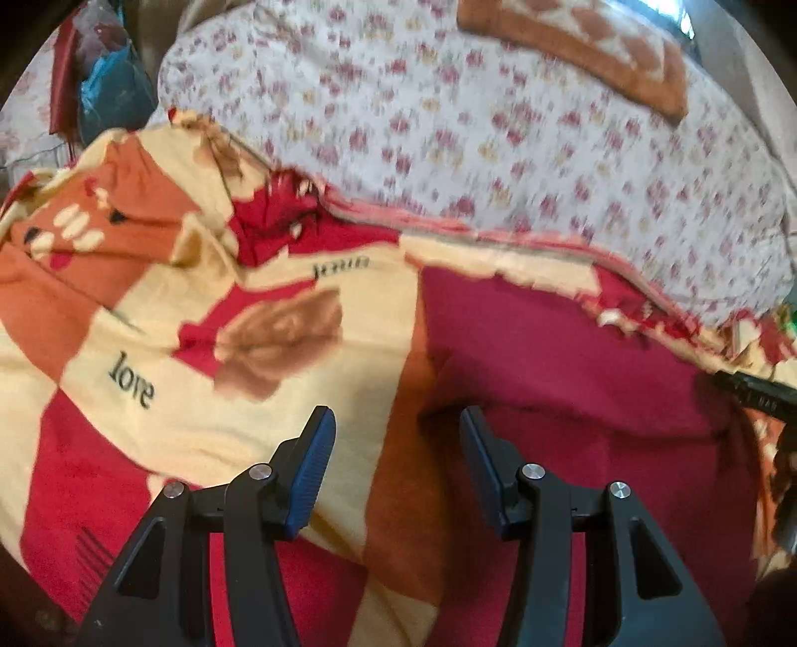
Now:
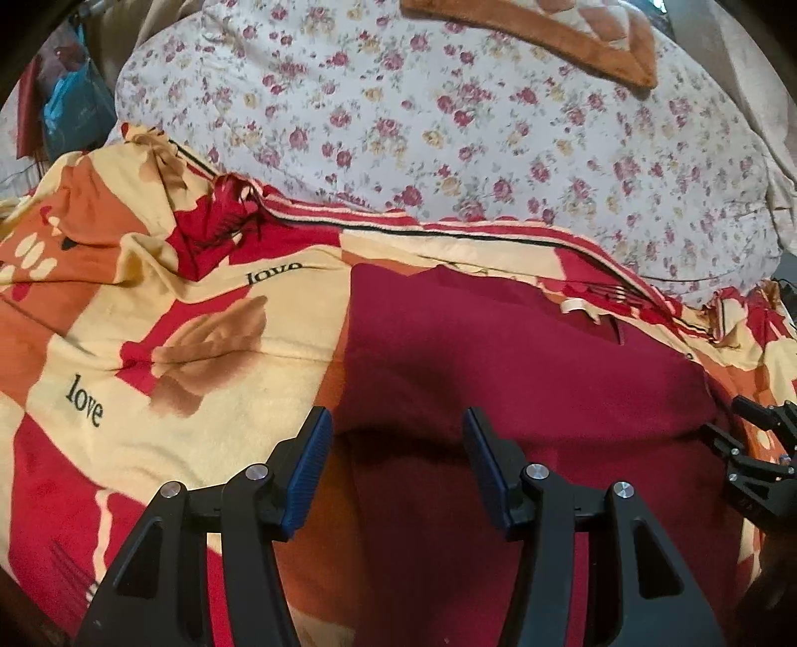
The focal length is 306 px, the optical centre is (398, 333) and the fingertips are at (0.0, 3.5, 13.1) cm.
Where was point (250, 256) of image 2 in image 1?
[310, 249]
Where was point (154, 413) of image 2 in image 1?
[219, 396]
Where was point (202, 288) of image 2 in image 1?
[262, 276]
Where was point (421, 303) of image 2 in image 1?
[483, 307]
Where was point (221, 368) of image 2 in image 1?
[298, 354]
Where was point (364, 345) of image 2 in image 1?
[437, 342]
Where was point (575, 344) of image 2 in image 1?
[607, 354]
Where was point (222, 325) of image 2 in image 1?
[294, 312]
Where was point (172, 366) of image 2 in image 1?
[237, 350]
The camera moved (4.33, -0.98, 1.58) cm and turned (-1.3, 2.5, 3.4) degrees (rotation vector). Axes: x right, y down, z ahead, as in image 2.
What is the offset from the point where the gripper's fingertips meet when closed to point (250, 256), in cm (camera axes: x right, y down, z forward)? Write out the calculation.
In image 1: (310, 249)
Lens distortion: too large to triangulate
Depth by eye ≈ 29.0 cm
Right of the camera ≈ -15.6 cm
Down from the camera ≈ -8.1 cm
Offset = (right, down, depth) - fingertips = (-15.6, -8.1, 29.0) - (0.0, 3.5, 13.1) = (-15.6, -11.6, 15.9) cm
Between the fingers? no
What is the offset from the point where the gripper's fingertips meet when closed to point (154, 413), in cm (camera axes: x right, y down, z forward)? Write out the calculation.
In image 1: (219, 396)
Lens distortion: too large to triangulate
Depth by eye ≈ 15.2 cm
Right of the camera ≈ -16.4 cm
Down from the camera ≈ 5.4 cm
Offset = (right, down, depth) - fingertips = (-16.4, 5.4, 15.2) - (0.0, 3.5, 13.1) = (-16.4, 1.9, 2.1) cm
Between the fingers? no
